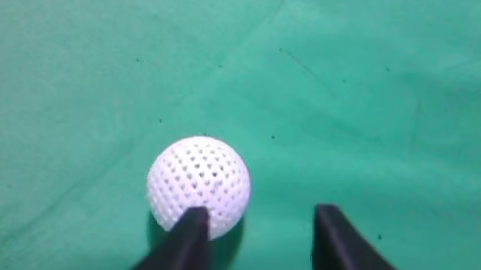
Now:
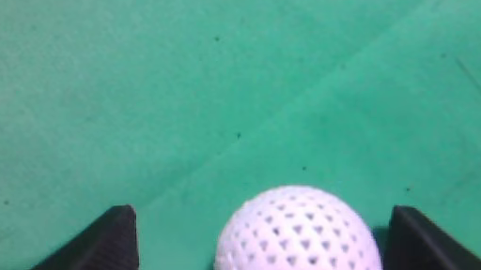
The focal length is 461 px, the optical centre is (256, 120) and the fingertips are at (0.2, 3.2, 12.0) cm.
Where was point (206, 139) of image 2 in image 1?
[139, 124]
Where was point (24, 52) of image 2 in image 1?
[14, 85]
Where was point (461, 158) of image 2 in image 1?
[302, 112]
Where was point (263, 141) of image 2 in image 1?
[176, 120]
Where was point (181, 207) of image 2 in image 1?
[128, 170]
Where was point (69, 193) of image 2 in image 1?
[51, 172]
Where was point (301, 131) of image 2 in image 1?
[199, 111]
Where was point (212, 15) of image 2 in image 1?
[133, 46]
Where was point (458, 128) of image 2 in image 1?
[297, 93]
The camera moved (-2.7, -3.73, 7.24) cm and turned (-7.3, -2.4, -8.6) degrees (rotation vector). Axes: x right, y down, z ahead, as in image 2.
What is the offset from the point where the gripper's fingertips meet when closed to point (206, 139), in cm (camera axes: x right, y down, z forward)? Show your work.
In image 1: (139, 124)
Lens distortion: small
With the camera's turn undone = (139, 124) rotated by (7.3, 2.4, 8.6) degrees = (163, 49)
Disparity in y = 49 - 139 = -90 px
Pixels from centre = 49 - 120 = -71 px
Depth = (focal length * move down - pixels from centre * move ahead) / disparity = (461 * (-3.73) - (-71) * 7.24) / (-90) = (-1719.53 - (-514.04)) / (-90) = -1205.49 / (-90) = 13.4 cm
Right of the camera = (x - centre x) * depth / focal length = (206 - 256) * 13.4 / 461 = -1.5 cm
Down from the camera = (y - centre y) * depth / focal length = (139 - 120) * 13.4 / 461 = 0.6 cm
From the fingertips = (right, down, depth) - fingertips = (-1.5, 0.6, 13.4) - (0.2, 3.2, 12.0) = (-1.7, -2.6, 1.4) cm
Between the fingers? no
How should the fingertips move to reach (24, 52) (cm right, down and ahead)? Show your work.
In image 1: (14, 85)
Lens distortion: small
With the camera's turn undone = (14, 85) rotated by (7.3, 2.4, 8.6) degrees = (45, -8)
Disparity in y = -8 - 52 = -60 px
Pixels from centre = -8 - 120 = -128 px
Depth = (focal length * move down - pixels from centre * move ahead) / disparity = (461 * (-3.73) - (-128) * 7.24) / (-60) = (-1719.53 - (-926.72)) / (-60) = -792.81 / (-60) = 13.2 cm
Right of the camera = (x - centre x) * depth / focal length = (24 - 256) * 13.2 / 461 = -6.6 cm
Down from the camera = (y - centre y) * depth / focal length = (52 - 120) * 13.2 / 461 = -1.9 cm
From the fingertips = (right, down, depth) - fingertips = (-6.6, -1.9, 13.2) - (0.2, 3.2, 12.0) = (-6.8, -5.1, 1.2) cm
Between the fingers? no
